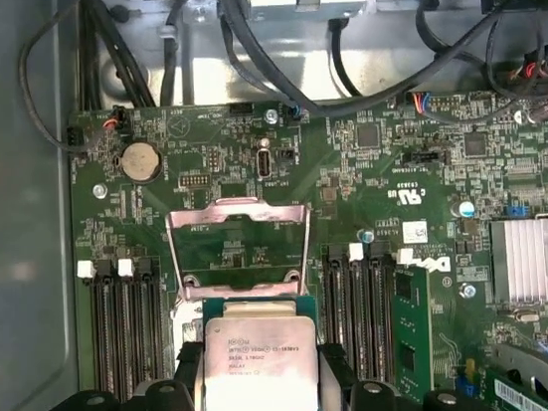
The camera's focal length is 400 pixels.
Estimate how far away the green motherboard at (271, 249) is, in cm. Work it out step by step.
Actual span: about 23.2 cm
Edges: (75, 249), (513, 249)
Span in the image = 513 - 75 = 438 px
Depth = focal length * actual span / span in the image = 400 * 23.2 / 438 = 21.2 cm
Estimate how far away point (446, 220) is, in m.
0.211
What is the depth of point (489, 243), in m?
0.211
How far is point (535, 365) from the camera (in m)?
0.162
